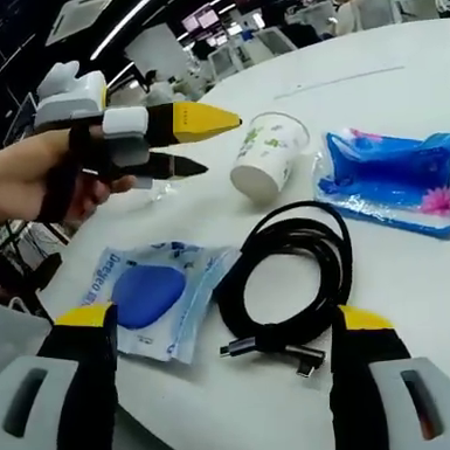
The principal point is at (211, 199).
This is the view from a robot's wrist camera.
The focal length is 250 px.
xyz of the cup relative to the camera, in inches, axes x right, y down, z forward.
(1.6, -1.6, 8.9)
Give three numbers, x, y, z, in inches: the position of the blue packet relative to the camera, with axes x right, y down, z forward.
(-2.8, 3.6, 8.5)
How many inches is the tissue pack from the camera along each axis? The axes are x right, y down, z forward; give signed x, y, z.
(5.5, -0.7, 6.7)
